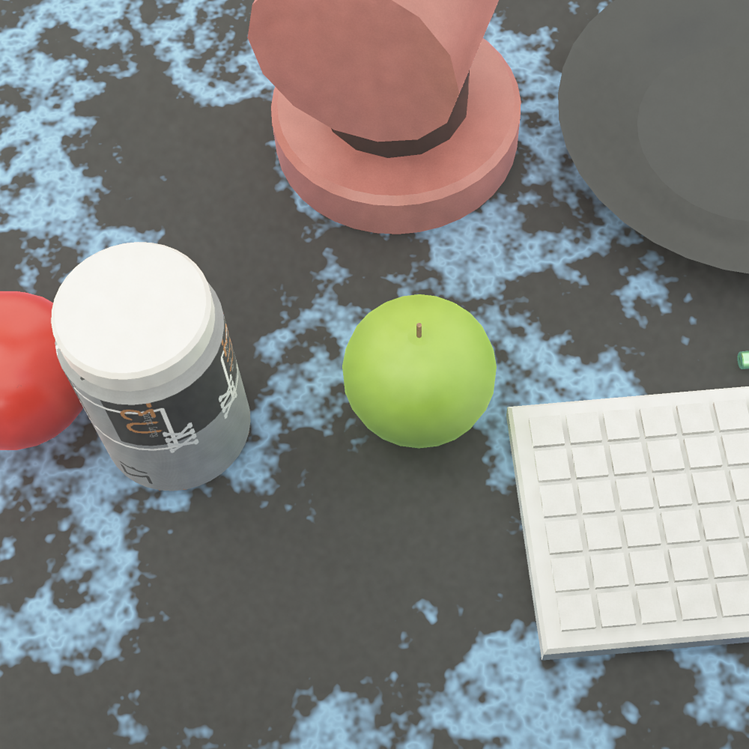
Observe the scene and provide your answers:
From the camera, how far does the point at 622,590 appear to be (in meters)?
0.578

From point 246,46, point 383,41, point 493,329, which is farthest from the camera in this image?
point 246,46

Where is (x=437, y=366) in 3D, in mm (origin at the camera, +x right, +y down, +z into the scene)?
(30, -4, 577)

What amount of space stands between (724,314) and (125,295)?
0.328 m

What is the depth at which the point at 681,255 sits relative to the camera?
65.5cm

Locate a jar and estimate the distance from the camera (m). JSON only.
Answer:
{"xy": [152, 364], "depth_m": 0.519}

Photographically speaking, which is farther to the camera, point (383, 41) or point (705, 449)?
point (705, 449)

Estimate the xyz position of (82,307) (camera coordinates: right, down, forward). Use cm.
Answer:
(-12.9, -3.0, 53.4)

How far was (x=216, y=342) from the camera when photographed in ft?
1.788

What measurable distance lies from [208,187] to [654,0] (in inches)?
11.73

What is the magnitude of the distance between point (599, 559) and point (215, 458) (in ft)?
0.638

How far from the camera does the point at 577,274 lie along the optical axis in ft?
2.229

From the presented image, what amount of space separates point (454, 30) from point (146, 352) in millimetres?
208

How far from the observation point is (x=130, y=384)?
523 millimetres

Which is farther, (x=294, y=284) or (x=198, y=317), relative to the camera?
(x=294, y=284)

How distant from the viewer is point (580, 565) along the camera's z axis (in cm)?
58.2

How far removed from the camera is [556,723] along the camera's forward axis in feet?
1.849

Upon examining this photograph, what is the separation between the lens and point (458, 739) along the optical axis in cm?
56.2
